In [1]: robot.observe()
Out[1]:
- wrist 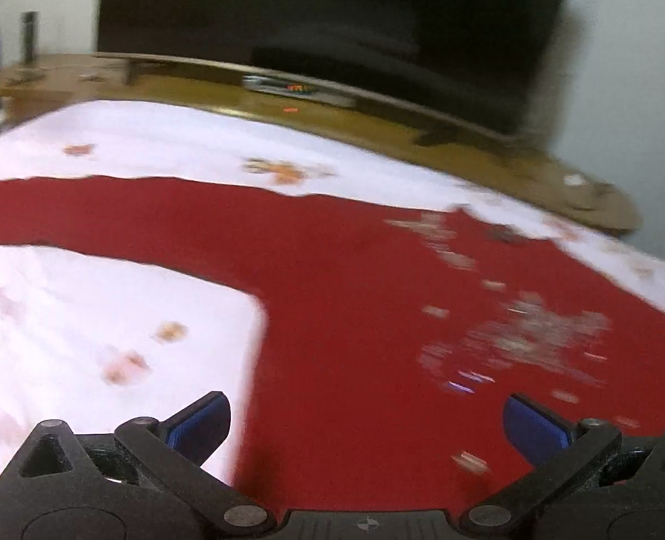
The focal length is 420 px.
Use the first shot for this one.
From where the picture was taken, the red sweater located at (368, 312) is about 29 centimeters away.
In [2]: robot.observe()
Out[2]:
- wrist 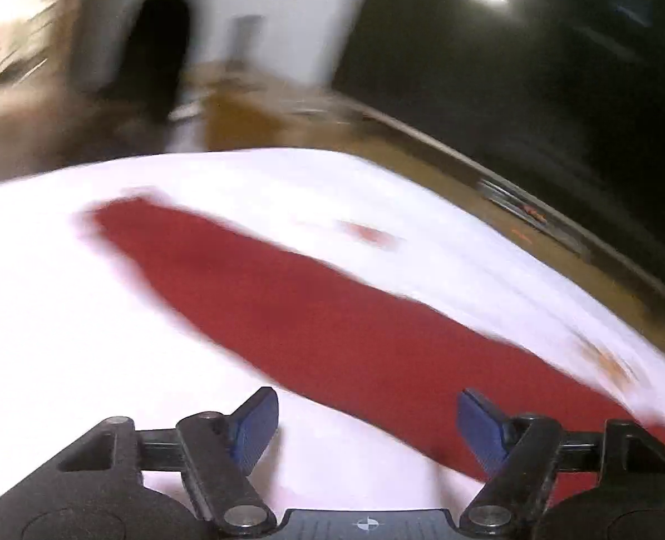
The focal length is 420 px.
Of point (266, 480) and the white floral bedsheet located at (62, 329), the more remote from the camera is the white floral bedsheet located at (62, 329).
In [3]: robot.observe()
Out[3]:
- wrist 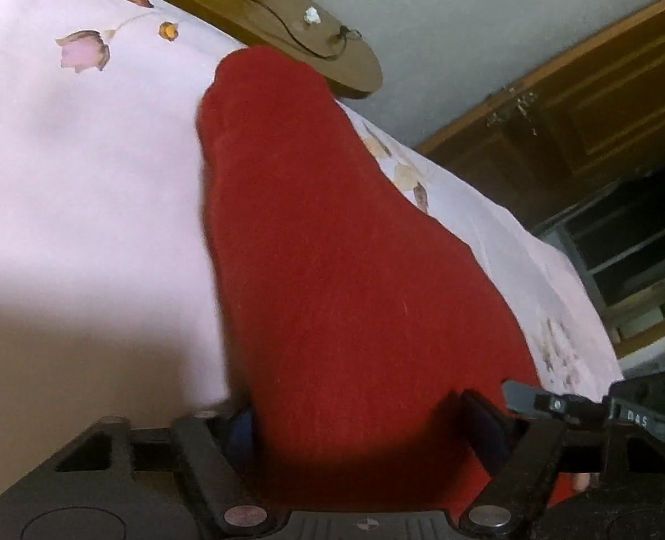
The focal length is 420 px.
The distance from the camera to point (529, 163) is 135 centimeters.
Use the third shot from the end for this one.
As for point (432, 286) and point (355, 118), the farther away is point (355, 118).
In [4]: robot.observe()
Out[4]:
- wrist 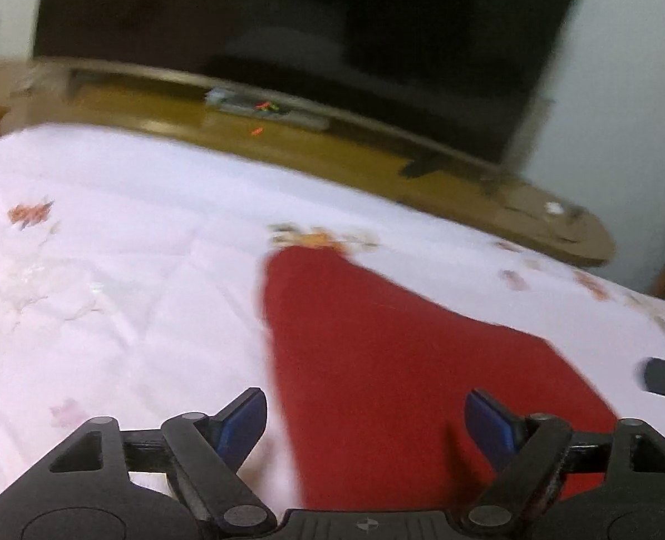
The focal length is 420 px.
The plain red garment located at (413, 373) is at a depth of 23 centimeters.
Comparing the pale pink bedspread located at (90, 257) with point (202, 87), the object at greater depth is point (202, 87).
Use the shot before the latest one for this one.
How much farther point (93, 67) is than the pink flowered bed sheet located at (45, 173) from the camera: 3 centimeters.
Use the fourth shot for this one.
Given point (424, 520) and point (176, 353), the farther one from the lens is point (176, 353).
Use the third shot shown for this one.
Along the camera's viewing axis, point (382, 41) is 98 centimeters out.
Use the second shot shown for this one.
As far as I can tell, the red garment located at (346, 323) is 22 centimeters from the camera.
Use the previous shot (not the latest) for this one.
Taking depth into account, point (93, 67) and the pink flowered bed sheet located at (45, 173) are 6 centimeters apart.
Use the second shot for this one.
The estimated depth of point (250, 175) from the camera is 34 centimeters.
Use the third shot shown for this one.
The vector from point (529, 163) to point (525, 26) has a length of 53 centimeters.
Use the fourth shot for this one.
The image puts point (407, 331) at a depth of 26 centimeters.
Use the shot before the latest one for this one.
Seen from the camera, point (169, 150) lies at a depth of 15 centimeters.
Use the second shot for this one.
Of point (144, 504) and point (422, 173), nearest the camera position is point (144, 504).
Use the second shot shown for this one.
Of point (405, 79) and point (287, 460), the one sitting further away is point (405, 79).
